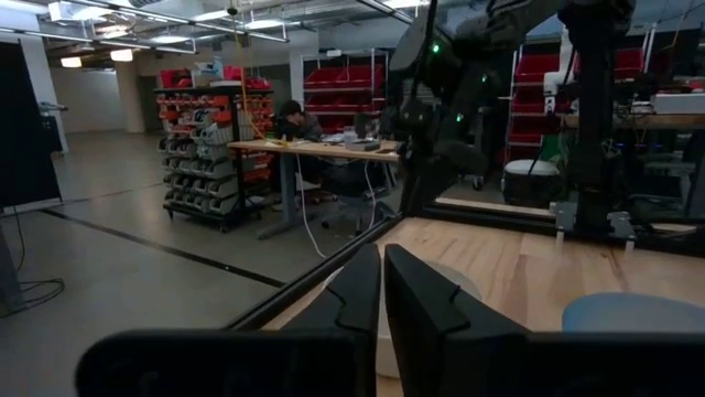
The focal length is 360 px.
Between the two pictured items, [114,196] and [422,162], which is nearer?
[422,162]

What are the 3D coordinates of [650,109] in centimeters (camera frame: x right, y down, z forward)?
(169.8, -53.1, 202.7)

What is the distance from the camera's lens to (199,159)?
10.716ft

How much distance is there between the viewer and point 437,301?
0.07 meters

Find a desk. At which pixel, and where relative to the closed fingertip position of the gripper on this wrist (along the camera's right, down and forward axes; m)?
(320, 149), offset (-0.250, -0.380, 2.335)

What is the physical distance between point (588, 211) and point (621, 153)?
0.12 metres

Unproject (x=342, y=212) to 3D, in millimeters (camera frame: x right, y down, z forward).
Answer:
(-131, 101, 3587)

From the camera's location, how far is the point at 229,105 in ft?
10.36

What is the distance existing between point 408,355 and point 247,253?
9.240 ft

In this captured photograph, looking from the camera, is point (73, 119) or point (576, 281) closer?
point (576, 281)

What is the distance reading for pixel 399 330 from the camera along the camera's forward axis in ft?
0.29

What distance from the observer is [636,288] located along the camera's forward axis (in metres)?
0.50

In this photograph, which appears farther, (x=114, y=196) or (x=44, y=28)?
(x=44, y=28)

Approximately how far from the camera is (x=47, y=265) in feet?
8.53

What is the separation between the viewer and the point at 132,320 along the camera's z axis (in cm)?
192.4

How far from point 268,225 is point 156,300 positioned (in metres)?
1.29

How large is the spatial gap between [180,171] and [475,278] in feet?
11.22

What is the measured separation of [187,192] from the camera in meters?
3.40
